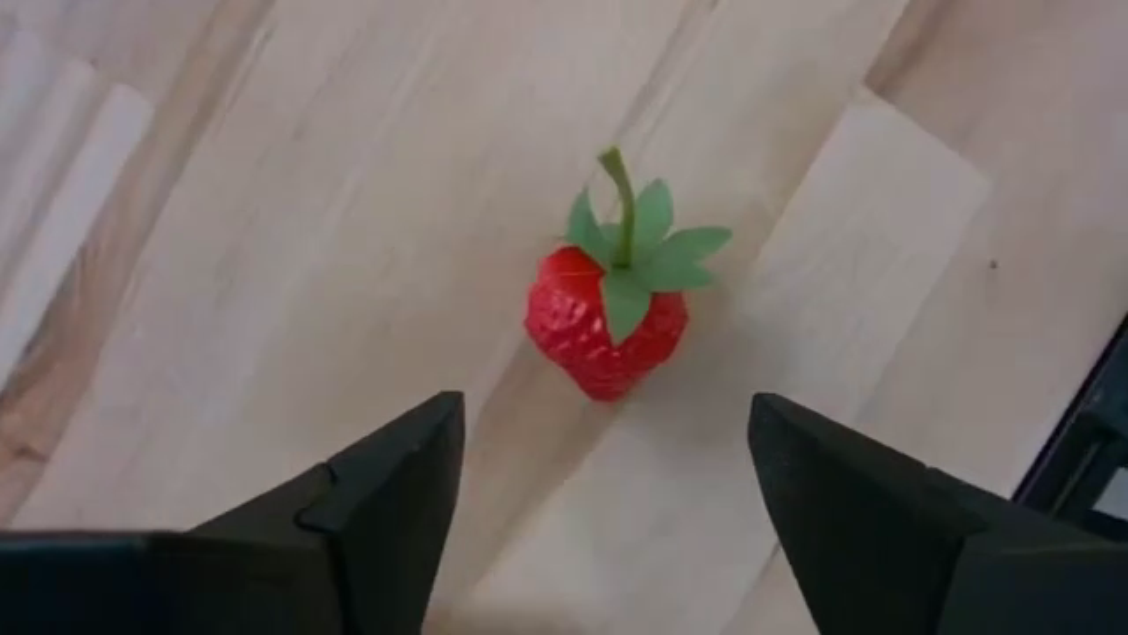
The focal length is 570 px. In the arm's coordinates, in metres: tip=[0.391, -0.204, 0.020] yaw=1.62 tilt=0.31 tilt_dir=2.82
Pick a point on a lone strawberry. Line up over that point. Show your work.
Lone strawberry: pixel (608, 318)
Spot straight below the gripper: (602, 401)
Offset right in the image: about -0.005 m
Offset up in the image: about 0.020 m
Image right, in the arm's axes = (cos(yaw), sin(yaw)) = (cos(1.62), sin(1.62)) = (-0.049, 0.999)
Image up, in the arm's axes = (-sin(yaw), cos(yaw)) = (-0.999, -0.049)
Move = offset right * image right + offset up * image up = -0.005 * (-0.049, 0.999) + 0.020 * (-0.999, -0.049) = (-0.020, -0.006) m
Target = tip + move = (0.391, -0.204) + (-0.020, -0.006) = (0.371, -0.210) m
Length of the move = sqrt((-0.020)^2 + (-0.006)^2) = 0.021 m
Lined up already (within 0.02 m)? 0.021 >= 0.02, so no
